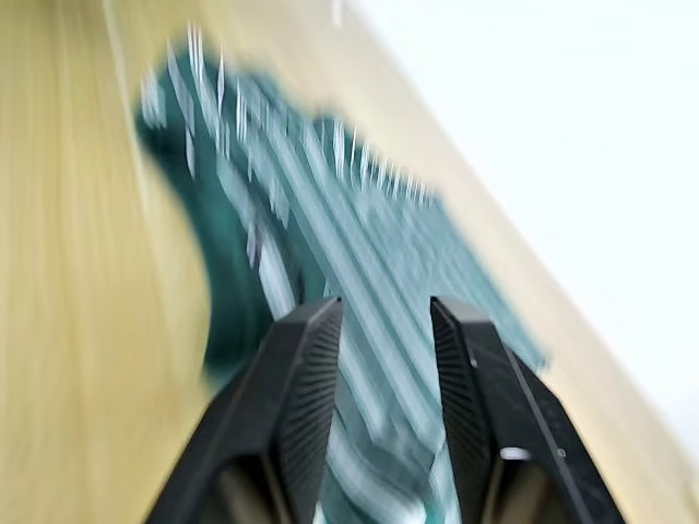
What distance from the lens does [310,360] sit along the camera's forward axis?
0.223ft

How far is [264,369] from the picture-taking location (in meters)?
0.063

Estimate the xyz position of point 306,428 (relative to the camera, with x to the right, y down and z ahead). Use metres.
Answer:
(-0.010, 0.029, 0.065)

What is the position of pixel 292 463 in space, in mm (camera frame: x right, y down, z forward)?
(-11, 33, 60)

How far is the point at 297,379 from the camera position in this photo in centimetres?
6.2

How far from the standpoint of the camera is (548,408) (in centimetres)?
6.0

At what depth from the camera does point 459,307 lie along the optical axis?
8.2cm

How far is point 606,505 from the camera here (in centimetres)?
4.7

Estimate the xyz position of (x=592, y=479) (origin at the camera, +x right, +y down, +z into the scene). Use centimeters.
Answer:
(3.6, 3.1, 5.0)

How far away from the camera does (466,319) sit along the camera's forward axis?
7.5 cm

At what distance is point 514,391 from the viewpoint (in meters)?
0.061

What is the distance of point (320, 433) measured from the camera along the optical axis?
7.2 cm

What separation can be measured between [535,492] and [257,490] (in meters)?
0.046
